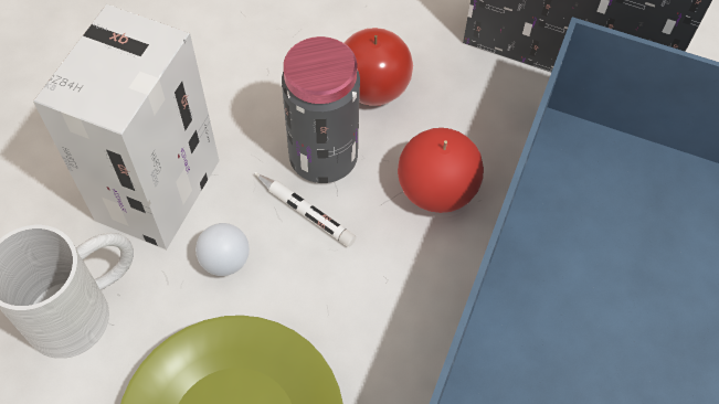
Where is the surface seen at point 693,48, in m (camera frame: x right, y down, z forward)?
(0.322, -0.149, 0.847)

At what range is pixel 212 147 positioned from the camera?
74.7 centimetres

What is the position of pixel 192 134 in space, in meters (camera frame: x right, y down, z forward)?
(-0.132, -0.054, 0.696)

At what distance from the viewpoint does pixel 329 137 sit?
2.290ft

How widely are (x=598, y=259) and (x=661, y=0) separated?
217 millimetres

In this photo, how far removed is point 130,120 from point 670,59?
42.0 cm

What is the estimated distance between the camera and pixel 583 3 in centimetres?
74.2

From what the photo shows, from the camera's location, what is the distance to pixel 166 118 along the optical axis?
2.094 ft

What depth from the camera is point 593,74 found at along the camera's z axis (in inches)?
29.38

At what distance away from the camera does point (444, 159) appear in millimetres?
703

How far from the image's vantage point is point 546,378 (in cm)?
68.1

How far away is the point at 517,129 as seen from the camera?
2.615 feet

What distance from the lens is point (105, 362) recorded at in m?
0.69

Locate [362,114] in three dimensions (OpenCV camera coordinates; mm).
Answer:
(3, -80, 803)
